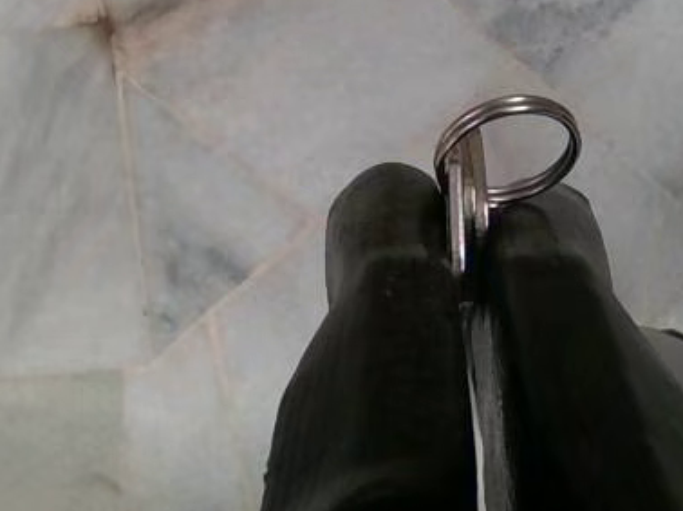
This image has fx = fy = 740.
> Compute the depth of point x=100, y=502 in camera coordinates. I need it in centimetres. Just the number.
75
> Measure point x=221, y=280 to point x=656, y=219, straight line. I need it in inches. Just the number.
16
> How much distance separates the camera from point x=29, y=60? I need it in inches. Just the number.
28
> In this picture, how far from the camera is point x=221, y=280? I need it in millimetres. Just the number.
704
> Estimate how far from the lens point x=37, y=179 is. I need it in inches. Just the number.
29
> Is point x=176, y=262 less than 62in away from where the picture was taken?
yes
